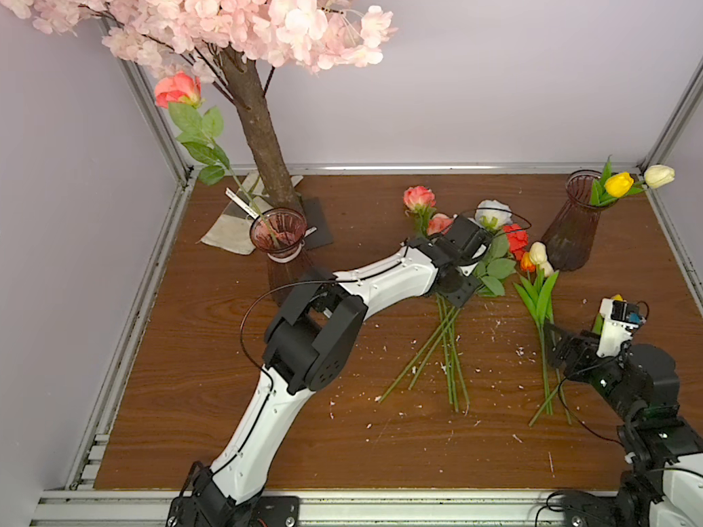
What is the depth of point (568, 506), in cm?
76.3
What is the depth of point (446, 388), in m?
0.881
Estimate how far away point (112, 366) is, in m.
0.970
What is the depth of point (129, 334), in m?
1.014
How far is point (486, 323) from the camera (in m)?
0.965
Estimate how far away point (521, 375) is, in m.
0.898
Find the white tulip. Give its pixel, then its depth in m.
(657, 176), 0.822 m
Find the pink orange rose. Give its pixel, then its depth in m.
(198, 128), 0.787 m
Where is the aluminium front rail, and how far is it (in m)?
(492, 524), 0.760 m
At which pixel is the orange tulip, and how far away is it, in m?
(526, 261), 1.017 m
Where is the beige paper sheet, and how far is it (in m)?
(226, 232), 1.128 m
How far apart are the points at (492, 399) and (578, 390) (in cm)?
15.5
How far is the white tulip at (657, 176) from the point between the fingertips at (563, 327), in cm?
30.2
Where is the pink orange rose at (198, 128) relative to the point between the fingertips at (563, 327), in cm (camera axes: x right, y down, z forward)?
-60.9, -33.6, -7.1
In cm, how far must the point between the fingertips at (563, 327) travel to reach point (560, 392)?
11.8
